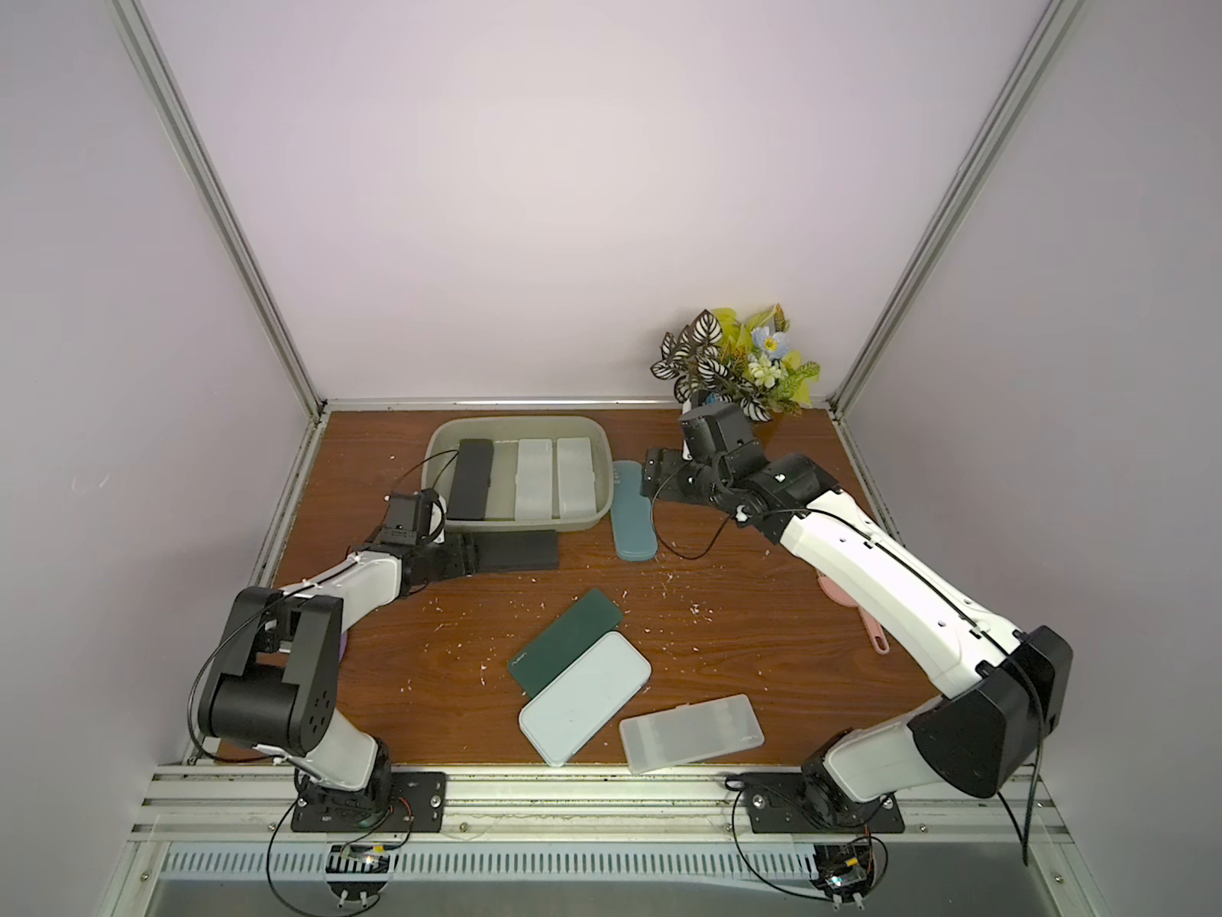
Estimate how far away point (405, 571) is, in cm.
70.0
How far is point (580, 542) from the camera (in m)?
1.01
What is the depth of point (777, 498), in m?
0.52
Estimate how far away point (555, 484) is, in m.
1.07
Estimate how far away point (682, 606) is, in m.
0.93
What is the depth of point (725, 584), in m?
0.96
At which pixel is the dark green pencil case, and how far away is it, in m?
(582, 627), 0.898 m
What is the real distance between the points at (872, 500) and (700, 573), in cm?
42.8
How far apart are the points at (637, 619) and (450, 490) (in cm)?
41.8
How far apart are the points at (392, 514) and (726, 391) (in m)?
0.59
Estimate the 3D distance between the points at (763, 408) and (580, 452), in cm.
36.9
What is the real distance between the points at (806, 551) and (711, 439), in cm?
14.6
